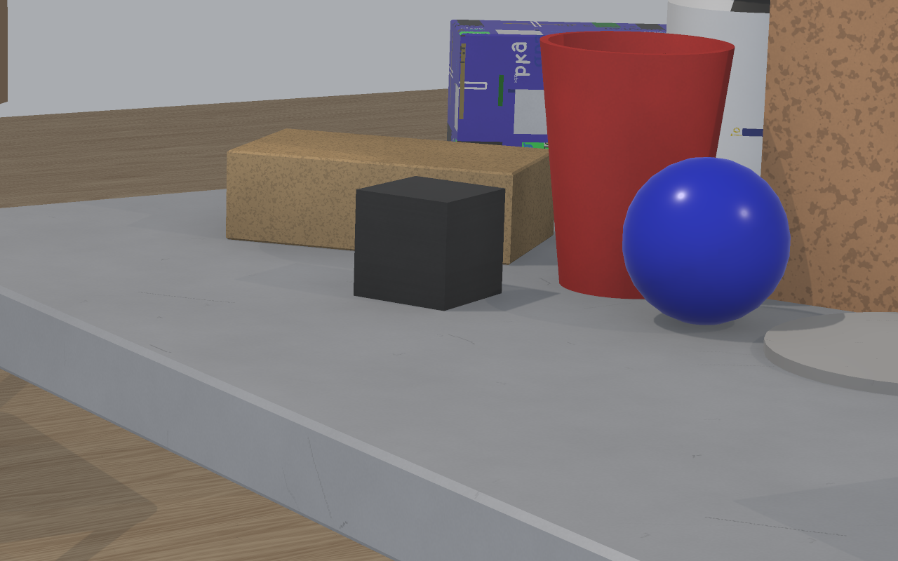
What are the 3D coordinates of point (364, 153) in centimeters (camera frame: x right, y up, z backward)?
(-3.2, 4.9, -101.7)

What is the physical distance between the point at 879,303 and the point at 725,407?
15.0cm

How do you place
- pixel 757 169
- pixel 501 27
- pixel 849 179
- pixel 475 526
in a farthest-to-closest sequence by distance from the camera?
pixel 501 27
pixel 757 169
pixel 849 179
pixel 475 526

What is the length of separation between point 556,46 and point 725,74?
6.0 cm

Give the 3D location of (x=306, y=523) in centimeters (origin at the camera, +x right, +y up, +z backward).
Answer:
(-15.8, -27.0, -294.6)

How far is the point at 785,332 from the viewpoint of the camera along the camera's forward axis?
0.875 m

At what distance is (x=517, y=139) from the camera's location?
1113 millimetres

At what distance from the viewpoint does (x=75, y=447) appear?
321.9 centimetres

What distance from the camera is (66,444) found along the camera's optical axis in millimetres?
3233

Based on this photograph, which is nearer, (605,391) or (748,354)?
(605,391)

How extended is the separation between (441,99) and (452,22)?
16.817ft

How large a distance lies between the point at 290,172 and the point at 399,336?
0.515ft

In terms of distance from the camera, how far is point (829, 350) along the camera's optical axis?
2.795ft

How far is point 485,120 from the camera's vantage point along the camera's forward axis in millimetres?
1111

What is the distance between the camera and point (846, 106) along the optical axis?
0.918m

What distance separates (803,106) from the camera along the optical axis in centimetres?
92.6

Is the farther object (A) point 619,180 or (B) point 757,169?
(B) point 757,169
